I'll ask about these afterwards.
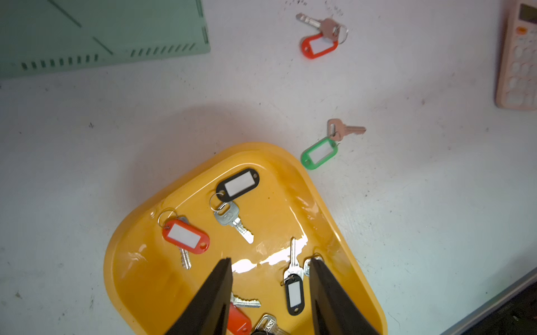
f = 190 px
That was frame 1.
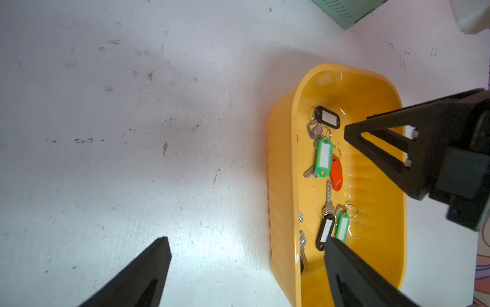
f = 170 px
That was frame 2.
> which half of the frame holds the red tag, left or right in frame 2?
right
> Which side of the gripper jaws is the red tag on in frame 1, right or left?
left
